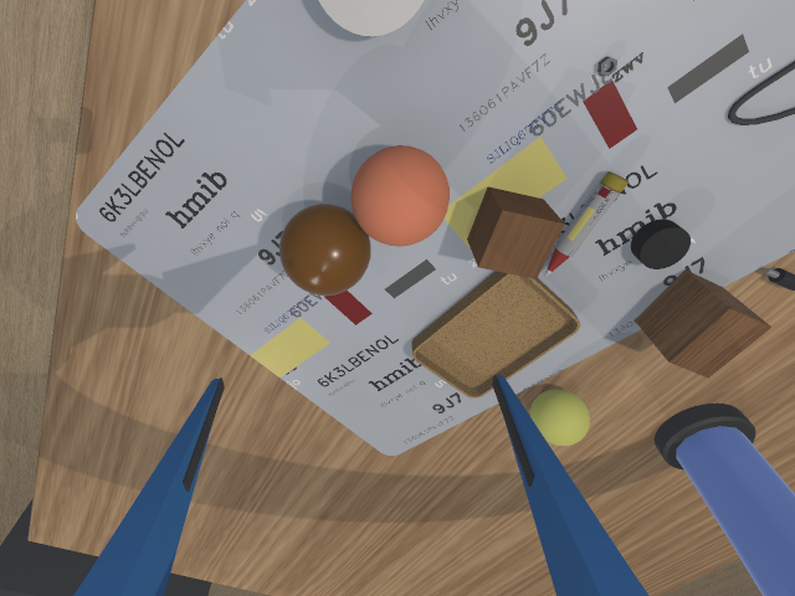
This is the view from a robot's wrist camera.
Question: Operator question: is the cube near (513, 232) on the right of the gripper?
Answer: Yes

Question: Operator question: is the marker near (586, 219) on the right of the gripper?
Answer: Yes

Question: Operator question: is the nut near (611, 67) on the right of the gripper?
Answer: Yes

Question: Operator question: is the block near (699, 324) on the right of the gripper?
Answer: Yes

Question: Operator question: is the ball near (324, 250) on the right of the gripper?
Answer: No

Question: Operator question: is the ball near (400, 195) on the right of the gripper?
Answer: Yes

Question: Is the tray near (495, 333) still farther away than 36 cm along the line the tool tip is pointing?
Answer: No

